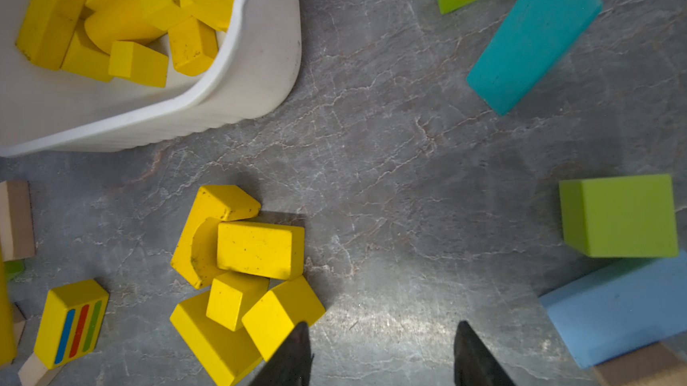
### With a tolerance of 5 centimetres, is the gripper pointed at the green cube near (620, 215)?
no

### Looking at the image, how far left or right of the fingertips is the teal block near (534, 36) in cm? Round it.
Best guess: 7 centimetres right.

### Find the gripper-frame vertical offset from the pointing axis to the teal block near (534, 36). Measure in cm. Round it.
9 centimetres up.

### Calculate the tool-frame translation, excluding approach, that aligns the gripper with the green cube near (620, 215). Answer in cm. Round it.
Move 10 centimetres right and 3 centimetres up.

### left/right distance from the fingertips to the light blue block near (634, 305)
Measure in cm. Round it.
It's 11 centimetres right.

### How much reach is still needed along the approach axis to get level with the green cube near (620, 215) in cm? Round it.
About 3 centimetres.

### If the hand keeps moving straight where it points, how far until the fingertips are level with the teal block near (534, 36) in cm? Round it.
Roughly 7 centimetres ahead of the tips.

